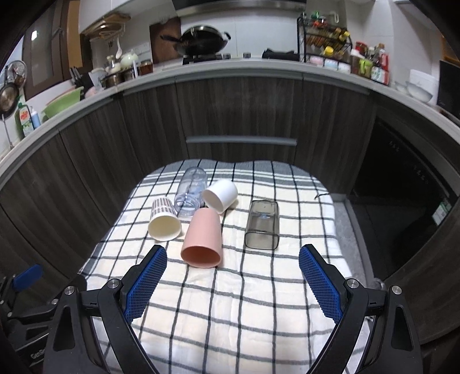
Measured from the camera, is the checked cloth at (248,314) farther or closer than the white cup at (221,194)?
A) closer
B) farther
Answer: A
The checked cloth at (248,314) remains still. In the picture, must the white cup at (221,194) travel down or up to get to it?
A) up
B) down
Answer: B
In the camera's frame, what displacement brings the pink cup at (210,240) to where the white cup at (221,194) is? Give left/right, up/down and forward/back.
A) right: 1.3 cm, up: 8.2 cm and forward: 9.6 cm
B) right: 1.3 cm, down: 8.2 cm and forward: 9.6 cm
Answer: A
